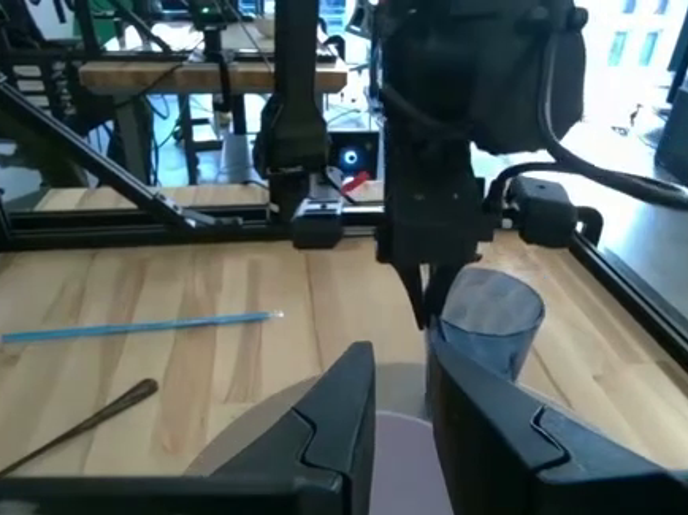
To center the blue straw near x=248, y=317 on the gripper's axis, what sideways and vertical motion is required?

left 5.2 in / down 6.7 in

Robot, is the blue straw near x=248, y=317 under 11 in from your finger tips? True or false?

false

